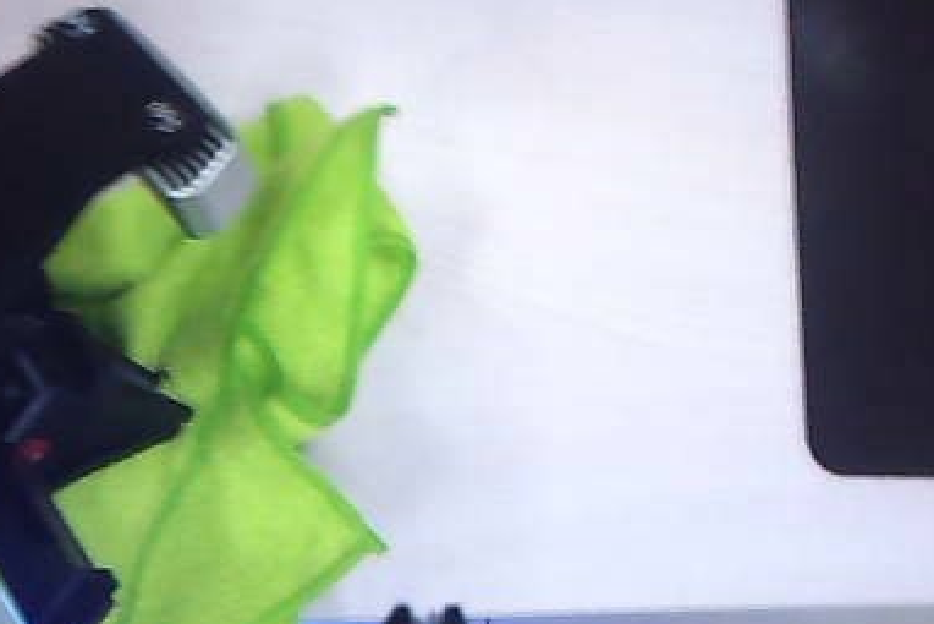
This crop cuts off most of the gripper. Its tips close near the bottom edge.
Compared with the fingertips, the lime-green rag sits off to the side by 8.6 cm left.
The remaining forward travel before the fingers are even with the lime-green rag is 16.8 cm.
